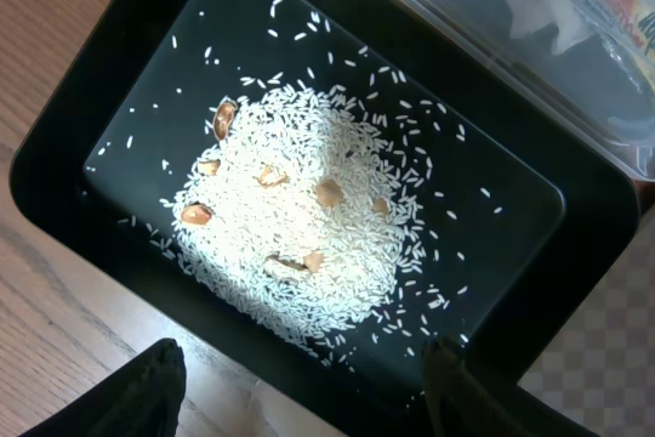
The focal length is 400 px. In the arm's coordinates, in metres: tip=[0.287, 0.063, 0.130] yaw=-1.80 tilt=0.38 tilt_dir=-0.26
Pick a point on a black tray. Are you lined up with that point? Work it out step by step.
Black tray: at (541, 249)
Where the gripper would land: (295, 258)
Offset right in the picture ≈ 0.146 m
Offset up in the picture ≈ 0.007 m
Picture right, in the arm's axes = (cos(yaw), sin(yaw)) = (cos(-1.80), sin(-1.80)) = (-0.227, -0.974)
Picture up, in the arm's axes = (-sin(yaw), cos(yaw)) = (0.974, -0.227)
Move = offset right × picture right + offset up × picture up = 0.146 × (-0.227, -0.974) + 0.007 × (0.974, -0.227) = (-0.026, -0.144) m
Target = tip + move = (0.287, 0.063) + (-0.026, -0.144) = (0.261, -0.081) m
Distance to move = √((-0.026)² + (-0.144)²) = 0.146 m
Lined up (within 0.02 m)? 0.146 ≥ 0.02, so no
